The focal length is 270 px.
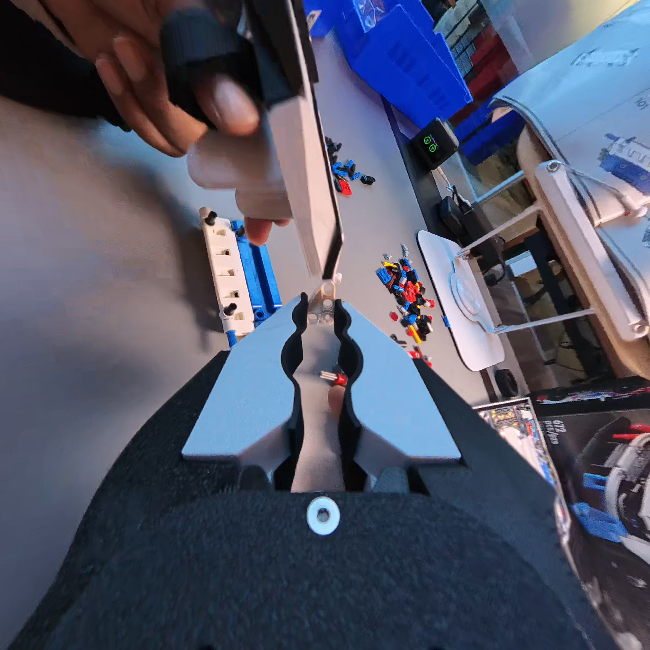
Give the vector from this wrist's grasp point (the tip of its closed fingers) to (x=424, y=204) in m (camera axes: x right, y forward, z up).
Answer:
(0.176, 0.329, 0.199)

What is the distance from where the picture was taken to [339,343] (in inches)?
9.49

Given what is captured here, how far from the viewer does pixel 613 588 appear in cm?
33.6

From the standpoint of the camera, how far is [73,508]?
0.11 meters

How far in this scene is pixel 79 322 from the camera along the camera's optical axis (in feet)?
0.44

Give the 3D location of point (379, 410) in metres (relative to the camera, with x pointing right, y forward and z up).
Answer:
(0.015, 0.074, -0.023)

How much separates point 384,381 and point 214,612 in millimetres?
61

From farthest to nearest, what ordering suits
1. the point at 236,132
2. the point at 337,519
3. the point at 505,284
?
the point at 505,284, the point at 236,132, the point at 337,519

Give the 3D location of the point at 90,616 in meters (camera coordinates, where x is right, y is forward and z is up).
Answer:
(-0.033, 0.039, -0.042)

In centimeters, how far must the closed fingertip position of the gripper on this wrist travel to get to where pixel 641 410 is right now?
45.8

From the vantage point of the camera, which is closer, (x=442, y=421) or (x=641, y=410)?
(x=442, y=421)

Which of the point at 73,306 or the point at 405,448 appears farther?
the point at 73,306

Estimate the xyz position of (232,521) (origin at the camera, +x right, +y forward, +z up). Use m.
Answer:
(-0.016, 0.049, -0.035)

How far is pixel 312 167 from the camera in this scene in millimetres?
106

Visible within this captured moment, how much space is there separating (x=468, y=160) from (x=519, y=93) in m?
4.89

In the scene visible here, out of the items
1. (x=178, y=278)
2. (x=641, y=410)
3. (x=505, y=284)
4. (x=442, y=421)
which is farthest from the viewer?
(x=505, y=284)

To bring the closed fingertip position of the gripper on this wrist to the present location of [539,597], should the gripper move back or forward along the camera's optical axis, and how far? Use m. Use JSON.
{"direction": "back", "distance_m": 0.112}

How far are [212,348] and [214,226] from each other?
0.09 metres

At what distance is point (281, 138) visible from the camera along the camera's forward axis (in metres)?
0.10

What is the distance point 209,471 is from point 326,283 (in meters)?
0.10

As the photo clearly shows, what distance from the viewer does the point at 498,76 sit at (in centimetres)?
381.1

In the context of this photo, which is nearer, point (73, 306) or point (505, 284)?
point (73, 306)

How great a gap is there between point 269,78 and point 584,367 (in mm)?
1756

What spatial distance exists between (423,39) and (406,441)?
64.1 centimetres

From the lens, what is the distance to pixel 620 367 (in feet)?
3.82

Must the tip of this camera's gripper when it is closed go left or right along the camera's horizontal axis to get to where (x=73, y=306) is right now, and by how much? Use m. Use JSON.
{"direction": "left", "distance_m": 0.124}

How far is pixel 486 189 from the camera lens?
4028mm
